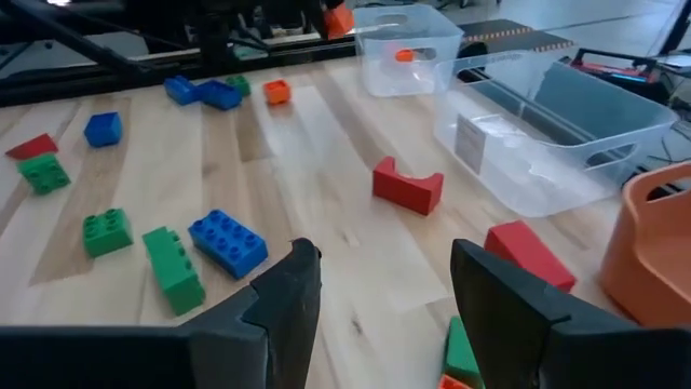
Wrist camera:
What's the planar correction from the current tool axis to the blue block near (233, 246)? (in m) left by 0.102, down by 0.075
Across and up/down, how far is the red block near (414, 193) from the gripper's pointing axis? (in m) right by 0.046, down by 0.053
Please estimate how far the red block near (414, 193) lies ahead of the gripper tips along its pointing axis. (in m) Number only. 0.204
